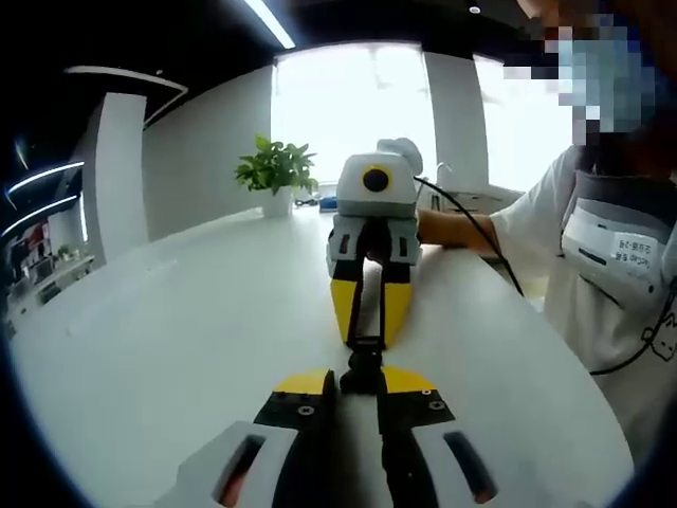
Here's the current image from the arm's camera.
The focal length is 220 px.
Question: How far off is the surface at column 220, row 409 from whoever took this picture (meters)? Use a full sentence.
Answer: Seen from the camera, the surface at column 220, row 409 lies at a depth of 0.101 m.

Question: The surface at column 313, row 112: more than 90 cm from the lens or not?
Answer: yes

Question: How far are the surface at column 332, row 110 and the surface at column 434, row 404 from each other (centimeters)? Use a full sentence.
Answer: Measured point to point, the surface at column 332, row 110 and the surface at column 434, row 404 are 265.6 cm apart.

